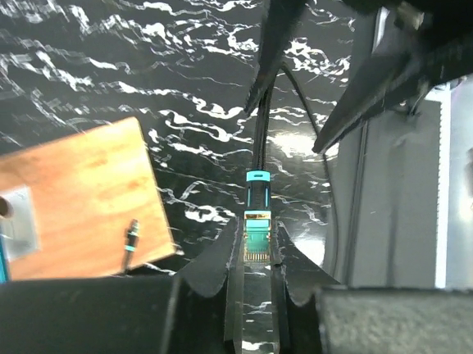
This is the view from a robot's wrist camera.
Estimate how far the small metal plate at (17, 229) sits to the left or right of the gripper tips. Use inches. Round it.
13 in to the left

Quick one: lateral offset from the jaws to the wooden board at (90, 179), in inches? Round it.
10 in to the left

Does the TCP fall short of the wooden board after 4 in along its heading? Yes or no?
yes

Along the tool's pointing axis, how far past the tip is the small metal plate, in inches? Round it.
6 in

